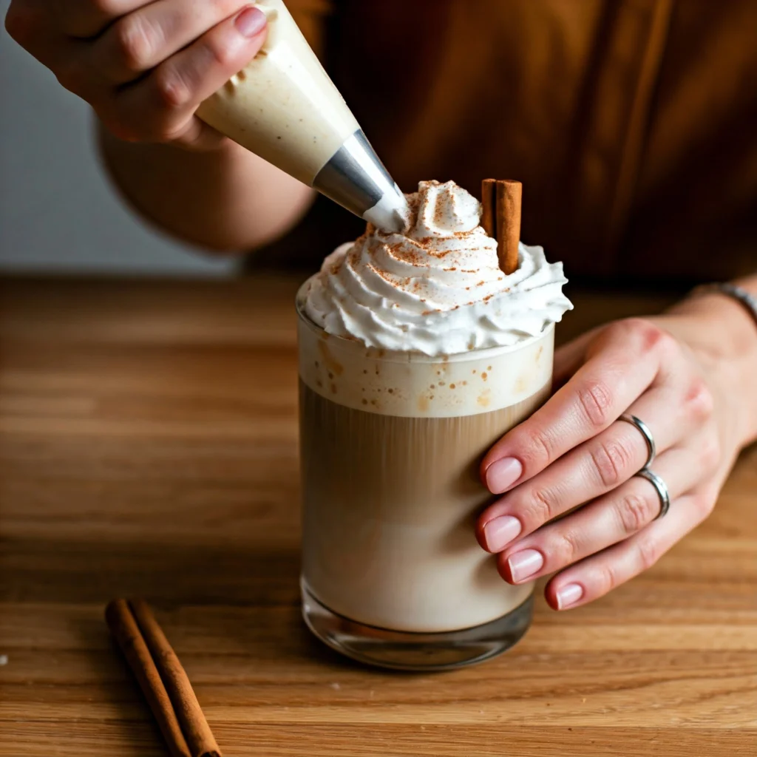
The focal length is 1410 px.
the silver ring at (x=659, y=490) camera range: 534 mm
the second silver ring at (x=644, y=435) camera range: 524 mm
viewer distance to the whipped cream swirl at (x=436, y=283): 471 mm
the layered drink at (x=415, y=432) range from camera: 472 mm
